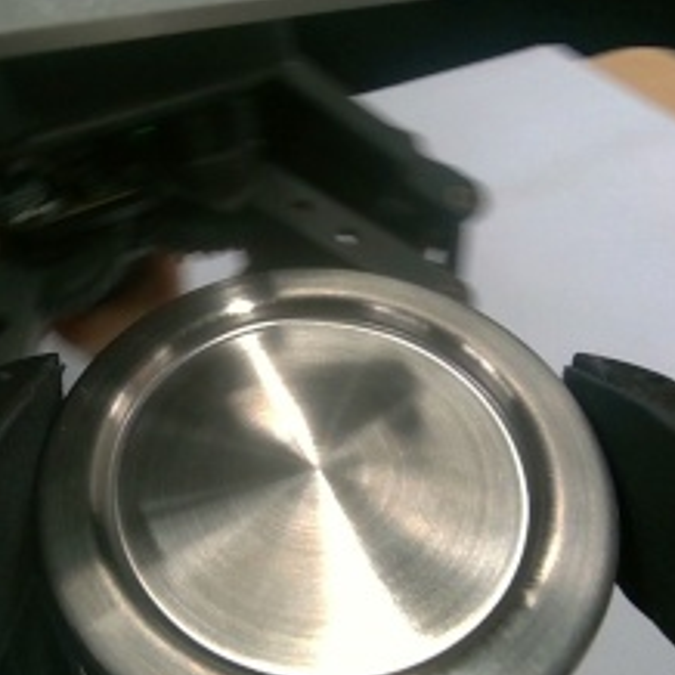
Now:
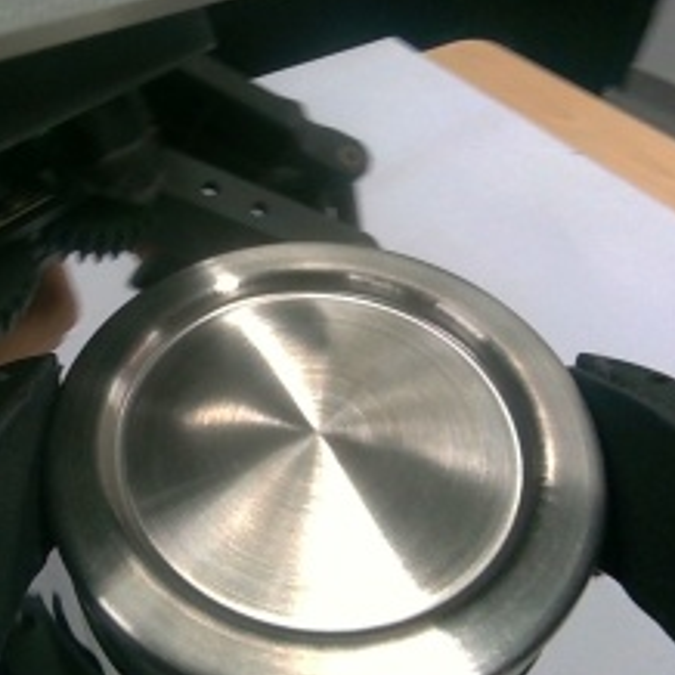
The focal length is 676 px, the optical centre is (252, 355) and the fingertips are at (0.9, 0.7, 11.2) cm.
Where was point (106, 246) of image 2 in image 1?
[199, 246]
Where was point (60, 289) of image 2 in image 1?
[164, 278]
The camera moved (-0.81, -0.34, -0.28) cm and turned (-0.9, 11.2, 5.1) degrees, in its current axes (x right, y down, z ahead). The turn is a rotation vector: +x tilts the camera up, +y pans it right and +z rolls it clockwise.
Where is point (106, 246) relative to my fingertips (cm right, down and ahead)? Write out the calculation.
Same point in image 1: (199, 246)
Lens distortion: small
Corrected for the turn = (199, 246) rotated by (0.9, -11.2, -5.1) degrees = (52, 242)
Disparity in x = 52 − 106 = -54 px
Pixels from centre = 52 − 252 = -200 px
Depth = (focal length × move right − pixels from centre × move ahead) / disparity = (676 × (-0.81) − (-200) × (-0.28)) / (-54) = (-547.56 − 56) / (-54) = -603.56 / (-54) = 11.2 cm
Right of the camera = (x − centre x) × depth / focal length = (106 − 252) × 11.2 / 676 = -2.4 cm
Down from the camera = (y − centre y) × depth / focal length = (246 − 355) × 11.2 / 676 = -1.8 cm
From the fingertips = (right, down, depth) − fingertips = (-2.4, -1.8, 11.2) − (0.9, 0.7, 11.2) = (-3.3, -2.5, 0.0) cm
Between the fingers? no
